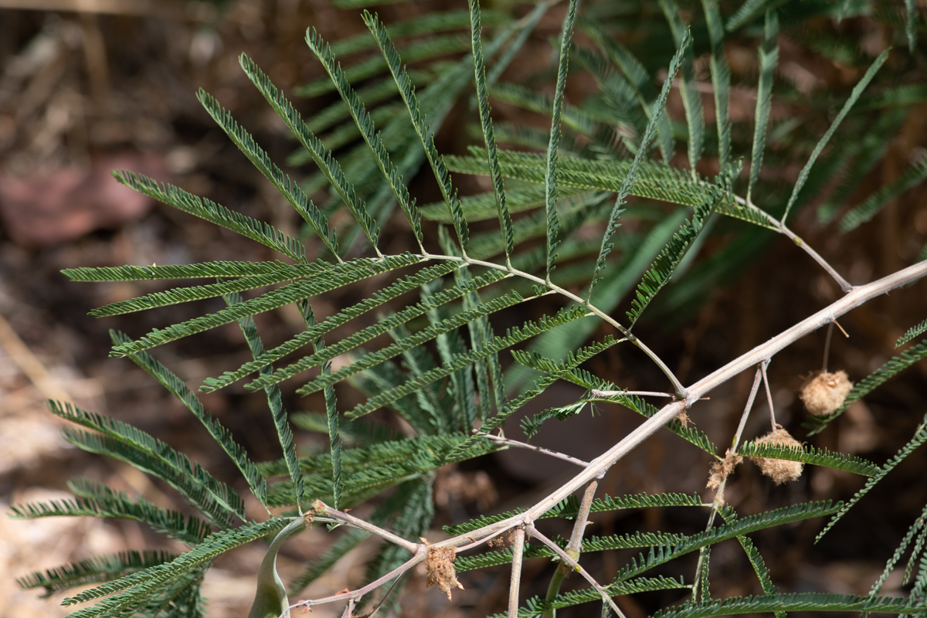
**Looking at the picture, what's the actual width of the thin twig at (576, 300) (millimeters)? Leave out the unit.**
1

